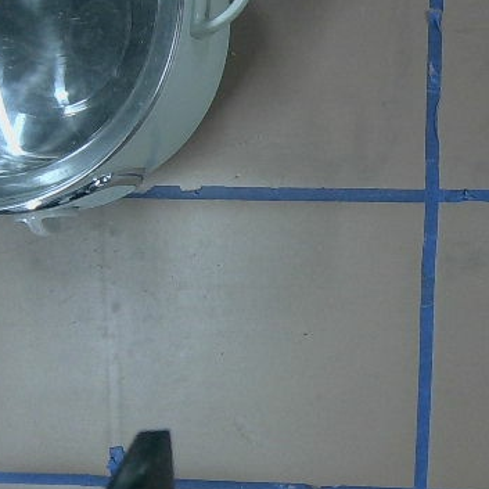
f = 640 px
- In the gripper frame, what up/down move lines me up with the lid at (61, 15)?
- Up 0.158 m.
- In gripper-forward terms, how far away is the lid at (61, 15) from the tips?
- 0.262 m.
